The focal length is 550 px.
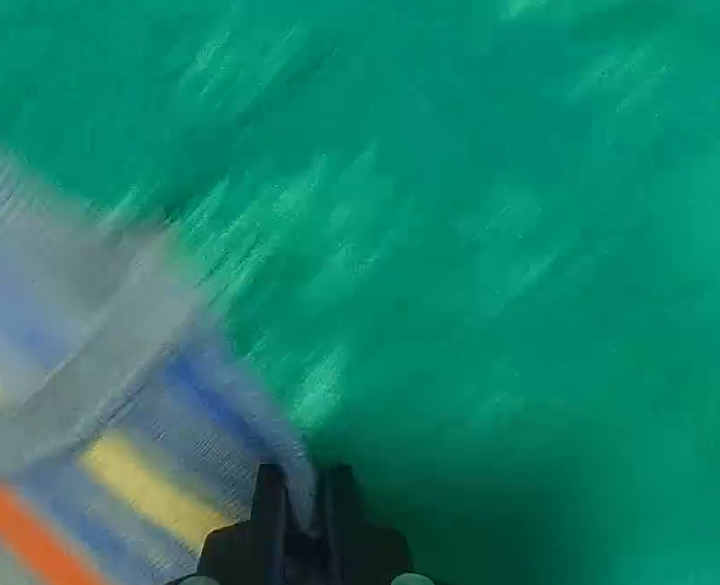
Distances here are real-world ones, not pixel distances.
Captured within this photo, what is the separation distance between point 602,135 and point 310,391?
0.119 metres

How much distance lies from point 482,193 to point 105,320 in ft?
0.327

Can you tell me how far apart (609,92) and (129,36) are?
15.8 cm

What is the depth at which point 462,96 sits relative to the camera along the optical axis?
0.507 ft

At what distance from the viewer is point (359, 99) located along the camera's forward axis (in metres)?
0.149

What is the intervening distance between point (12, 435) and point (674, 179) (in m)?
0.201

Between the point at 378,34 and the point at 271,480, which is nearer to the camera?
the point at 271,480

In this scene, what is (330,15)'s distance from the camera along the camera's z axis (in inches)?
6.38

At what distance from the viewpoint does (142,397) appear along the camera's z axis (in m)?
0.112

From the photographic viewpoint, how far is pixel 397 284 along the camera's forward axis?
5.09 inches

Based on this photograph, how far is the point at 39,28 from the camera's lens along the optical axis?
15.0 cm

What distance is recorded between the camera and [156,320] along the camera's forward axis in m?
0.118

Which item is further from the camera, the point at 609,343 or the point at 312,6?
the point at 312,6

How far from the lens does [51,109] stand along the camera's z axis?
13.7cm

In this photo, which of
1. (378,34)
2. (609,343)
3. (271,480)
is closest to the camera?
(271,480)

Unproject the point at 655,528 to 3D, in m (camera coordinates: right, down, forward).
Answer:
(0.075, 0.056, 0.113)

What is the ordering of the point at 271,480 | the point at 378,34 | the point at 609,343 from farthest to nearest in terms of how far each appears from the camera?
the point at 378,34
the point at 609,343
the point at 271,480

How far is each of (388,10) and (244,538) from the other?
16.1 centimetres

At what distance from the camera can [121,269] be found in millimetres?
121

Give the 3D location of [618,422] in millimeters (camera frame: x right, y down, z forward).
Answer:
(65, 31, 122)

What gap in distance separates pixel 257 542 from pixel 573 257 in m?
0.104

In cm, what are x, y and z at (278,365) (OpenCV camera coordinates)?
(-1.8, 1.6, 11.8)

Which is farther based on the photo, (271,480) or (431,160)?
(431,160)
